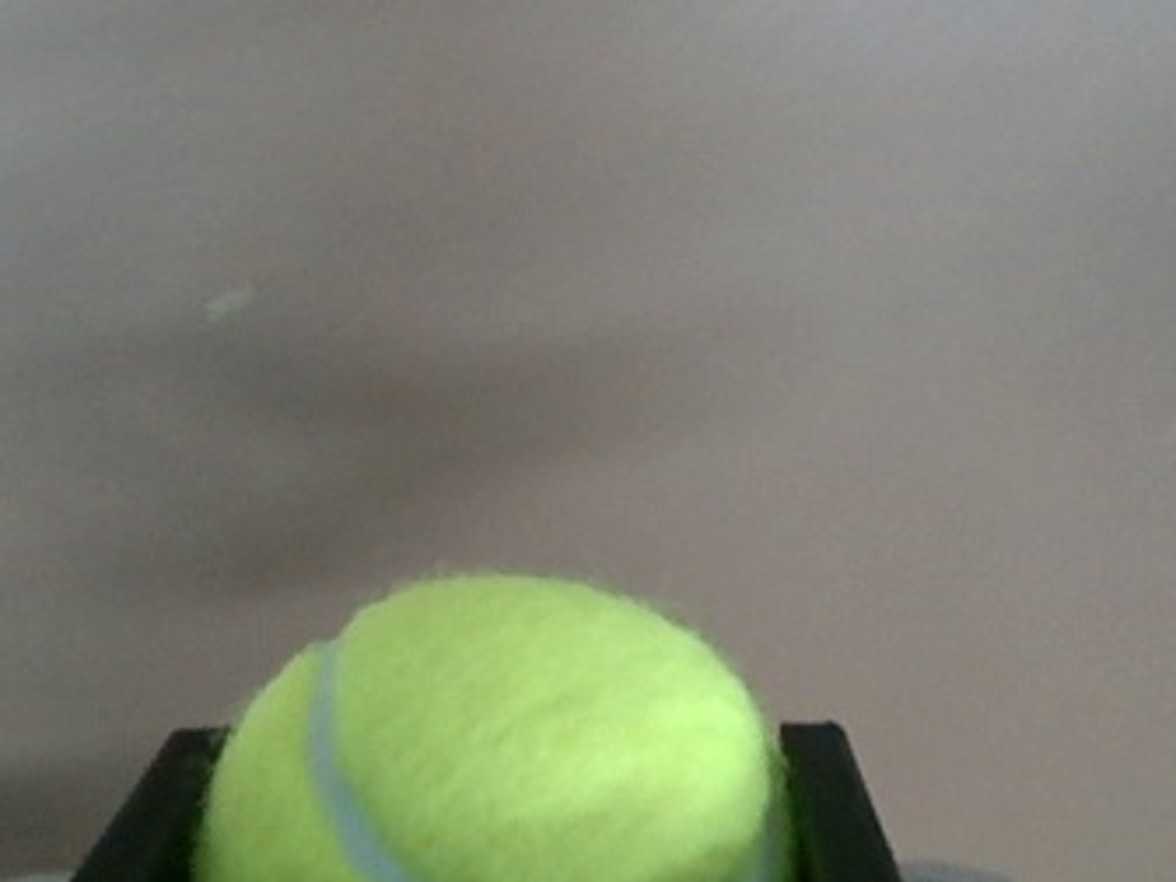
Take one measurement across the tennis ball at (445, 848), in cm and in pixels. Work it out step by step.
Real span ≈ 5.9 cm
Edges: (197, 848), (785, 848)
Span in the image = 785 - 197 = 588 px
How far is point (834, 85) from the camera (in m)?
0.31
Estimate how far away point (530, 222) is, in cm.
31.9
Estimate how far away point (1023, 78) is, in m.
0.31
